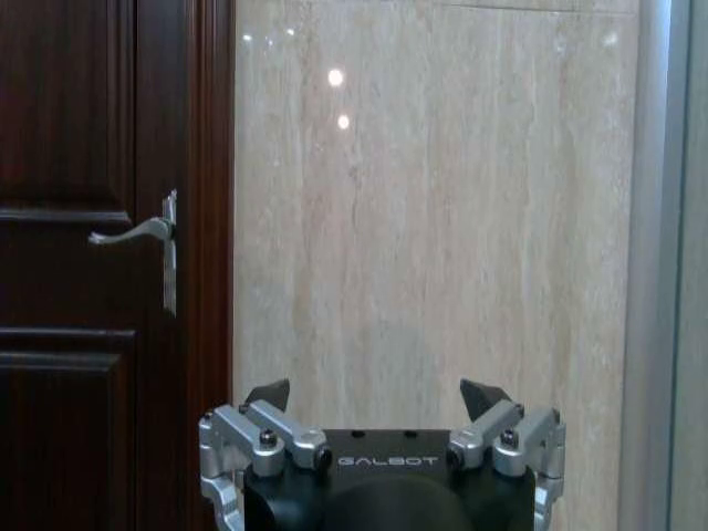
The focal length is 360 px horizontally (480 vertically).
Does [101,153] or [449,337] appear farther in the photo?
[101,153]

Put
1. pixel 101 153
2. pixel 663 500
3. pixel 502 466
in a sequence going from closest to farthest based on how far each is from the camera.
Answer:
pixel 502 466, pixel 663 500, pixel 101 153

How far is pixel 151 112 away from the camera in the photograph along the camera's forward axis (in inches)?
21.68

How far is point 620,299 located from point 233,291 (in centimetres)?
50.7

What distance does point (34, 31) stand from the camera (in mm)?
549

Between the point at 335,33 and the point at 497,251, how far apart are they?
11.63 inches

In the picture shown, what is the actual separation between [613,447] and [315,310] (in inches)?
16.50

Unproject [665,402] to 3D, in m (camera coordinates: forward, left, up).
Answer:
(0.433, -0.375, -0.122)

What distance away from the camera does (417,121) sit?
45.7 cm

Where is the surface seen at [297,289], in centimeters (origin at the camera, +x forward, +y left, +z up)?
(46.2, 8.0, -1.9)

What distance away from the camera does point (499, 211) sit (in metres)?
0.462

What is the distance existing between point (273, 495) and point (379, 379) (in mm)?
358

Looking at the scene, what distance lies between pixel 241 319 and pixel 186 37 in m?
0.276

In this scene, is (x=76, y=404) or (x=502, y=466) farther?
(x=76, y=404)

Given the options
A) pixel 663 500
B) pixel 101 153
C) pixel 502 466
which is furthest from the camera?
pixel 101 153

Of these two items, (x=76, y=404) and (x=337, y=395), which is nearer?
(x=337, y=395)

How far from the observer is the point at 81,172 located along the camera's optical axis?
1.818 feet

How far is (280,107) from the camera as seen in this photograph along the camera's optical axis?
1.492 feet

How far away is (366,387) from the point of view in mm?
467

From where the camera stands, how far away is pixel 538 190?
0.462 m

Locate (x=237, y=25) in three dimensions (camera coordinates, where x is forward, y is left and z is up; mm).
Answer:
(451, 154, 232)

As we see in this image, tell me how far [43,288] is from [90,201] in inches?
5.02

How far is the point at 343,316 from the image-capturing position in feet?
1.521
